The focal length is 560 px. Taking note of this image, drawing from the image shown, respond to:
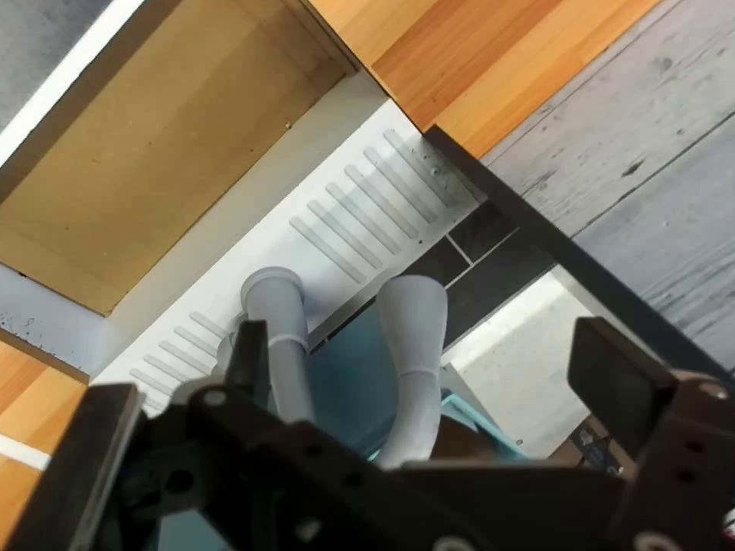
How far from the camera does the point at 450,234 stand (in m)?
0.435

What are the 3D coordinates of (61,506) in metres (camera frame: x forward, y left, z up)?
(0.081, 0.046, -0.035)

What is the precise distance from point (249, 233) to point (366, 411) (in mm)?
154

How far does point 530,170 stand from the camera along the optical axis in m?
0.373

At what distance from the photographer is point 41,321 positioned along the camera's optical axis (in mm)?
440

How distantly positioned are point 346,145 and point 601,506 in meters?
0.323

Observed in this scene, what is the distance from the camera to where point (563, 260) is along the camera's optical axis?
26.4 cm

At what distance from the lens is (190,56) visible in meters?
0.408

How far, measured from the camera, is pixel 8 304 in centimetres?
42.4

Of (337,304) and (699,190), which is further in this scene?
(337,304)

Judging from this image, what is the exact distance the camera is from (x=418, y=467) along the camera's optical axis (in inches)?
3.79

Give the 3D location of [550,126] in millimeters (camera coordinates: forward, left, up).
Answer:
(387, -122, 100)

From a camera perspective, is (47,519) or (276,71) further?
(276,71)

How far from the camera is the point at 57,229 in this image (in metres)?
0.449

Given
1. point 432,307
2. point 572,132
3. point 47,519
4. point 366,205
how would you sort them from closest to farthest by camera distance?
1. point 47,519
2. point 432,307
3. point 572,132
4. point 366,205

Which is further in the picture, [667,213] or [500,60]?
[500,60]

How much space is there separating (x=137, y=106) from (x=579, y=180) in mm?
317

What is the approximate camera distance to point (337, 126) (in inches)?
15.91

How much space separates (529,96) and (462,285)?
14.0 cm

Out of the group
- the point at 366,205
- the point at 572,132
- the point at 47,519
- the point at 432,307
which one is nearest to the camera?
the point at 47,519

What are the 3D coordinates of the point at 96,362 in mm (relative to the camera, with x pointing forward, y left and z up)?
(450, 224, -72)

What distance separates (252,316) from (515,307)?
0.178 m

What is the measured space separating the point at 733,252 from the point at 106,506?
10.55 inches
